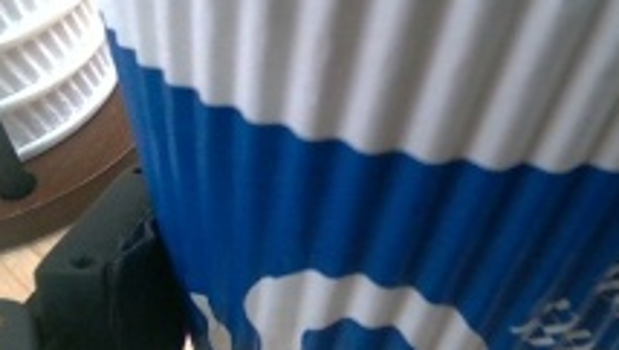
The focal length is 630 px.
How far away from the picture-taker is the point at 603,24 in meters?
0.038

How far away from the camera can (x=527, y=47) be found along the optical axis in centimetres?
3.9

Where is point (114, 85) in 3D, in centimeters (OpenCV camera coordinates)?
(-5.1, -2.4, 16.9)

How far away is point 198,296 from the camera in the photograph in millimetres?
67

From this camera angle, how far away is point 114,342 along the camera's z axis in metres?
0.069

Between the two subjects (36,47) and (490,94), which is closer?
(490,94)

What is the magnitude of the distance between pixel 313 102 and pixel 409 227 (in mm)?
13

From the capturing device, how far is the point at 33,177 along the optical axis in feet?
0.484

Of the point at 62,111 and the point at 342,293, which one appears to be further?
the point at 62,111

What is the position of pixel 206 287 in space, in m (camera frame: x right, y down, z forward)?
(-0.010, 0.011, 0.064)

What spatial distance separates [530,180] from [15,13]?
11.8cm

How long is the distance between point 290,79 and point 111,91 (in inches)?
5.20

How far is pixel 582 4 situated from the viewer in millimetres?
37

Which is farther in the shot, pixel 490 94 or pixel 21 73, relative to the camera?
pixel 21 73

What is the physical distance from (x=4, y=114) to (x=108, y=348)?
0.089 m

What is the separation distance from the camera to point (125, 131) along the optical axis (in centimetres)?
16.0

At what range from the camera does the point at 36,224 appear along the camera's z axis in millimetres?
147
